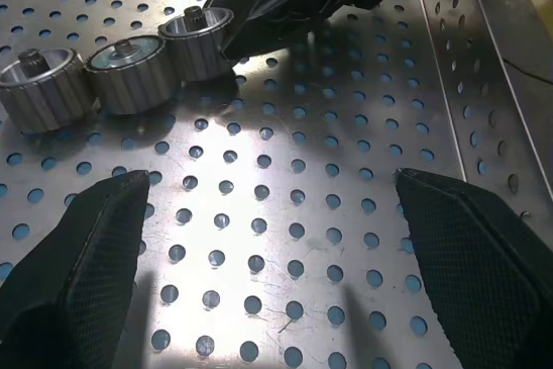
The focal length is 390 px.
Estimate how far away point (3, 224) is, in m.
0.149
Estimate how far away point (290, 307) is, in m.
0.138
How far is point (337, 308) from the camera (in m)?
0.139
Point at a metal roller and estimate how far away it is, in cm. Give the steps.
Position in the image: (44, 92)
Edges: (5, 108), (84, 69)
Span in pixels = √((84 - 5)² + (108 - 69)²) = 88 px
Actual span ≈ 3.4 cm
Depth = focal length · actual span / span in pixels = 390 · 3.4 / 88 = 15.1 cm
